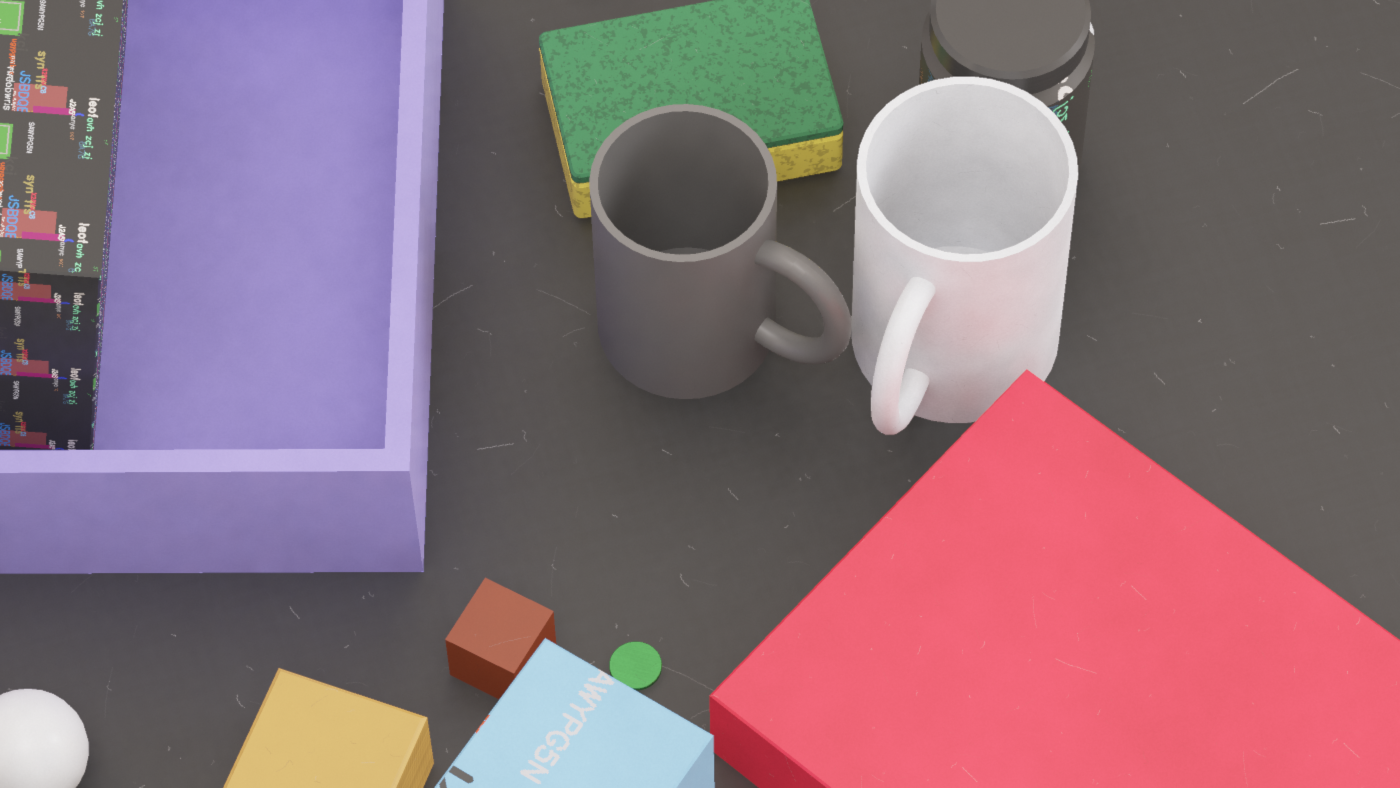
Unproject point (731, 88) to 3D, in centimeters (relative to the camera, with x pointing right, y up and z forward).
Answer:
(1.2, 11.5, 168.2)

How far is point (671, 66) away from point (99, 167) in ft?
0.870

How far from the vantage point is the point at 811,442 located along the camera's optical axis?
1641 mm

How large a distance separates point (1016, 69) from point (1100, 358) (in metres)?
0.122

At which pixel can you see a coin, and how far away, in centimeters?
(636, 665), 159.3 centimeters

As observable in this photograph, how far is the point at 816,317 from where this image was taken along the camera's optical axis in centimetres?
166.8

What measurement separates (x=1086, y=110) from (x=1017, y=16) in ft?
0.199

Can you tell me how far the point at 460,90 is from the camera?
5.644ft

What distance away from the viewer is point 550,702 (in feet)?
4.450

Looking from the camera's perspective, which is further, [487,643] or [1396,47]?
[1396,47]

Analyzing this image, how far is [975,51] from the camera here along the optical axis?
1.606 metres

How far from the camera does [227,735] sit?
158.3 cm

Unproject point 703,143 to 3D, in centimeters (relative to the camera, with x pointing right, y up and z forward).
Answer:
(0.1, 9.1, 161.6)

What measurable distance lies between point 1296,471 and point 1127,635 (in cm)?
12.2

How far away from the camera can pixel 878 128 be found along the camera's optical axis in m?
1.576

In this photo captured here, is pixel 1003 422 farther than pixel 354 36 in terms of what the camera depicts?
No

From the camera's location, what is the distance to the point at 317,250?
168.1cm
